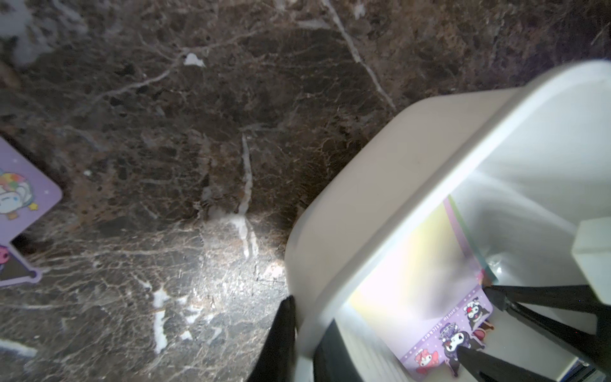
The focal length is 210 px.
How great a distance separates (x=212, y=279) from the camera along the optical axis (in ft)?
0.422

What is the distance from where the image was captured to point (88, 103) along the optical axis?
0.312 feet

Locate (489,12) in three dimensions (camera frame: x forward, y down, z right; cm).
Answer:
(16.5, -12.5, 14.7)

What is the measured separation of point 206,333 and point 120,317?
4.7cm

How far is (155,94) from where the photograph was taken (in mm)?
103

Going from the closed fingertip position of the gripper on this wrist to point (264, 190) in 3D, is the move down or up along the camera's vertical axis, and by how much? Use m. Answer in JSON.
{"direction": "up", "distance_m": 0.048}

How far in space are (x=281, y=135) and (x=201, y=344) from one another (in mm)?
132

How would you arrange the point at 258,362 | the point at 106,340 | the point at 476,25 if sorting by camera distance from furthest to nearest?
the point at 476,25
the point at 106,340
the point at 258,362

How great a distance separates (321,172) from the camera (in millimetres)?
140

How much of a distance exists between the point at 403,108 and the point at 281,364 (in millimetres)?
157

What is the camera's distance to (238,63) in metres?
0.112

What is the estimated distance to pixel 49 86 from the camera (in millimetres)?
90

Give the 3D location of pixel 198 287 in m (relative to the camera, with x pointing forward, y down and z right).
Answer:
(0.127, 0.057, -0.060)

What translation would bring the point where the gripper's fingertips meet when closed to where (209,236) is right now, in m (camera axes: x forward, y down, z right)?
(0.028, -0.023, -0.052)

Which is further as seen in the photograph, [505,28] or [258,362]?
[505,28]

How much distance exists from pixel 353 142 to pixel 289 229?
0.226 ft

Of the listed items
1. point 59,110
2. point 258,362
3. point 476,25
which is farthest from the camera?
point 476,25

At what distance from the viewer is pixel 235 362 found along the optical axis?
0.144 meters

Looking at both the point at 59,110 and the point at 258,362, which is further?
the point at 59,110

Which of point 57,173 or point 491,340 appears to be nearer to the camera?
point 57,173

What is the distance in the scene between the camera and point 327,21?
12.4cm

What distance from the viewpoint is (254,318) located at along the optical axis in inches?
5.64

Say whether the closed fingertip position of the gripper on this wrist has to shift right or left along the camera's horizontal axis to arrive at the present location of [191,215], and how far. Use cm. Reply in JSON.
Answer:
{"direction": "left", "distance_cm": 6.0}

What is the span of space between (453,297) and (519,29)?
0.218m

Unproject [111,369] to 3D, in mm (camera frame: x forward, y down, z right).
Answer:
(119, 96, -105)

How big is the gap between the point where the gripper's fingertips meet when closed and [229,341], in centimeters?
7.9
